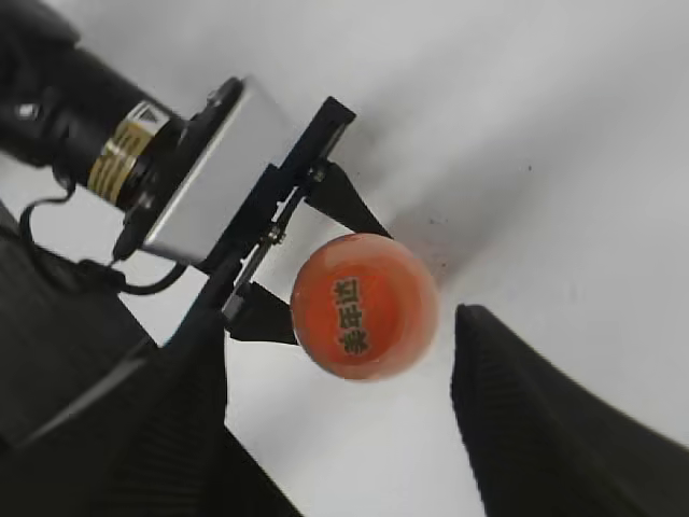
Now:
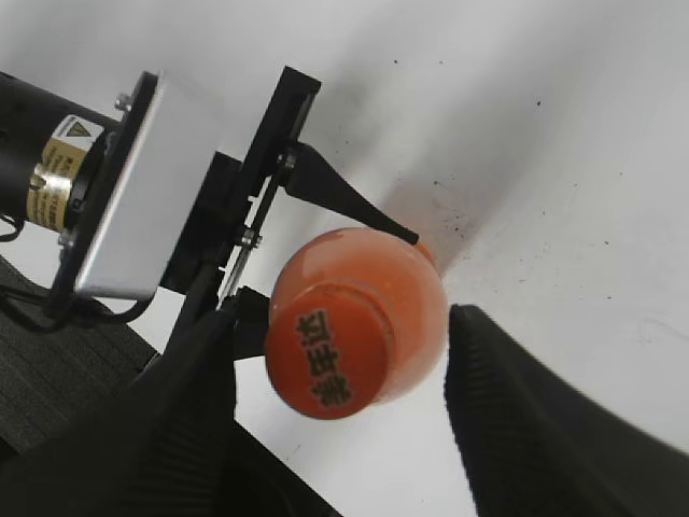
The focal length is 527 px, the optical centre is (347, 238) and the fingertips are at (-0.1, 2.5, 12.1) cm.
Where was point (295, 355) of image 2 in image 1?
[328, 311]
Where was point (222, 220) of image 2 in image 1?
[261, 213]
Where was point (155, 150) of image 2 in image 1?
[231, 139]
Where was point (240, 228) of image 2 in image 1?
[269, 224]
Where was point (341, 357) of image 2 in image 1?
[364, 317]
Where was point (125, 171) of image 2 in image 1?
[205, 152]
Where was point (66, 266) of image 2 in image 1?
[139, 222]
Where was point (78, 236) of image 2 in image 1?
[153, 199]
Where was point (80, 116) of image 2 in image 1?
[151, 104]
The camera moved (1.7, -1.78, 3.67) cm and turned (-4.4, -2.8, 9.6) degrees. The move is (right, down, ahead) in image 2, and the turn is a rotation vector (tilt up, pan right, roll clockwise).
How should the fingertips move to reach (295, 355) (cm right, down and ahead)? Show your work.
Match in image 1: (328, 311)
Lens distortion: small
Corrected for the turn = (328, 311) rotated by (4.4, 2.8, -9.6) degrees = (363, 270)
Disparity in y = 270 - 355 = -85 px
Pixels from centre = 270 - 238 = 32 px
Depth = (focal length * move down - pixels from centre * move ahead) / disparity = (527 * (-1.78) - 32 * 3.67) / (-85) = (-938.06 - 117.44) / (-85) = -1055.5 / (-85) = 12.4 cm
Right of the camera = (x - centre x) * depth / focal length = (295 - 347) * 12.4 / 527 = -1.2 cm
Down from the camera = (y - centre y) * depth / focal length = (355 - 238) * 12.4 / 527 = 2.8 cm
From the fingertips = (right, down, depth) - fingertips = (-1.2, 2.8, 12.4) - (-0.1, 2.5, 12.1) = (-1.1, 0.3, 0.3) cm
Between the fingers? yes
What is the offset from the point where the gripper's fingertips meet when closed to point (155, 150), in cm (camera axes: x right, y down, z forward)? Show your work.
Match in image 1: (231, 139)
Lens distortion: small
Corrected for the turn = (231, 139) rotated by (4.4, 2.8, -9.6) degrees = (238, 117)
Disparity in x = 238 - 155 = 83 px
Pixels from centre = 238 - 347 = -109 px
Depth = (focal length * move right - pixels from centre * move ahead) / disparity = (527 * 1.7 - (-109) * 3.67) / 83 = (895.9 - (-400.03)) / 83 = 1295.93 / 83 = 15.6 cm
Right of the camera = (x - centre x) * depth / focal length = (155 - 347) * 15.6 / 527 = -5.7 cm
Down from the camera = (y - centre y) * depth / focal length = (150 - 238) * 15.6 / 527 = -2.6 cm
From the fingertips = (right, down, depth) - fingertips = (-5.7, -2.6, 15.6) - (-0.1, 2.5, 12.1) = (-5.6, -5.1, 3.5) cm
Between the fingers? no
